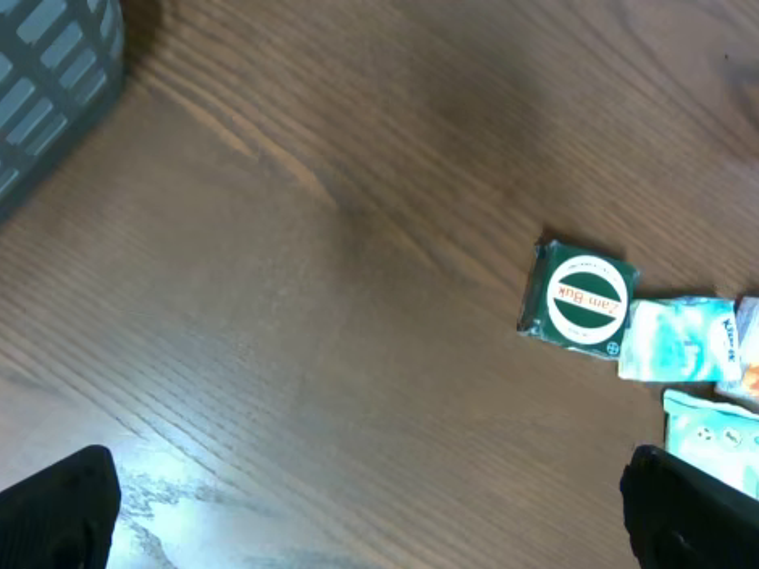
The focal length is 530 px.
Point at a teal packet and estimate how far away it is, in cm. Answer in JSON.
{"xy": [679, 348], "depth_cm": 33.2}
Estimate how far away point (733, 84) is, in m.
0.391
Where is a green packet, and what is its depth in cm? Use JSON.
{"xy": [582, 283], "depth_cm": 33.0}
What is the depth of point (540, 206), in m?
0.359
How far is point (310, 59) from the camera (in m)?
0.344
